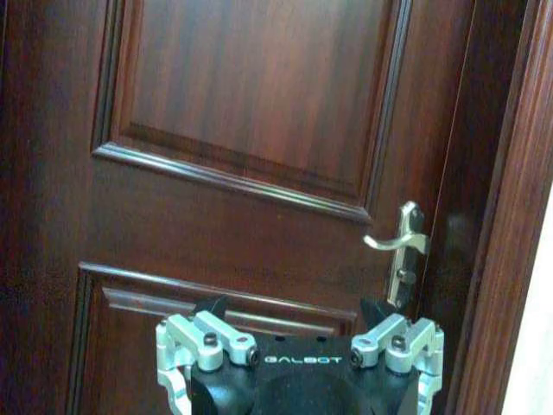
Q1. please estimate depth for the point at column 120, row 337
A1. It's about 443mm away.

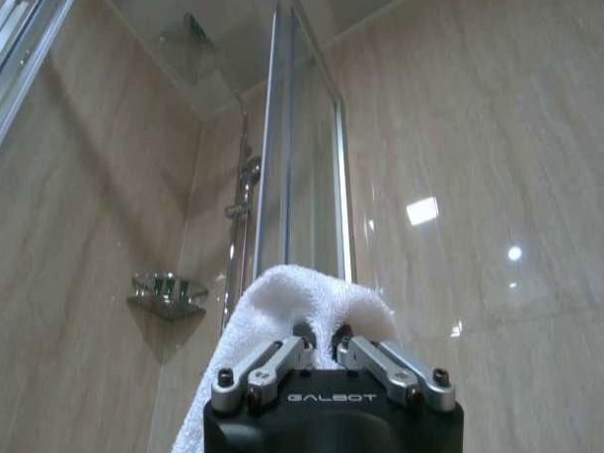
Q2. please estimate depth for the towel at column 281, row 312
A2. It's about 214mm away.

